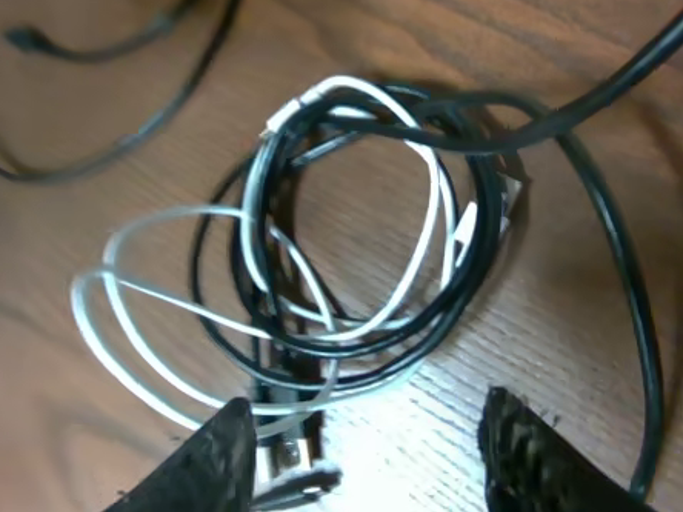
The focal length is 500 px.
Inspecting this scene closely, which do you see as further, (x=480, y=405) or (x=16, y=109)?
(x=16, y=109)

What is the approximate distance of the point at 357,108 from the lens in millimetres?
182

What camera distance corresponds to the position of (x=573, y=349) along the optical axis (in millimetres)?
154

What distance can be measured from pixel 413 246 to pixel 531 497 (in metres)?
0.122

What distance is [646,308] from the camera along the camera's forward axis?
144 millimetres

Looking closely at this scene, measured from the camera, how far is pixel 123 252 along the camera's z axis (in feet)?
0.809

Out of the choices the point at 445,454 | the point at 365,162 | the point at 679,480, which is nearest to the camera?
the point at 679,480

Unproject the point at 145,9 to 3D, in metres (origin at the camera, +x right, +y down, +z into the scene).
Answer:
(-0.098, -0.123, 0.251)

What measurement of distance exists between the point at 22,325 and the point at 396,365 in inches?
8.75

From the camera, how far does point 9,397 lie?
0.914ft

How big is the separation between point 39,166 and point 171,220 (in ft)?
0.350

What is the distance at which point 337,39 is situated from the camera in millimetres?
200

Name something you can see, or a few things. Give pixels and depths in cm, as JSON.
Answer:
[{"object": "coil", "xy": [360, 231], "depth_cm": 18.9}]

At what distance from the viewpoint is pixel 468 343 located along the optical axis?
0.168 m

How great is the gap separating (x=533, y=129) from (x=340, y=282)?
8.6 cm

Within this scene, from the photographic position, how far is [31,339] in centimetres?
27.3

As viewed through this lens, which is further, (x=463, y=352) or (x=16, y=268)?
(x=16, y=268)

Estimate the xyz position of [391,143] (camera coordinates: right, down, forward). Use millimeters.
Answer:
(19, -42, 186)
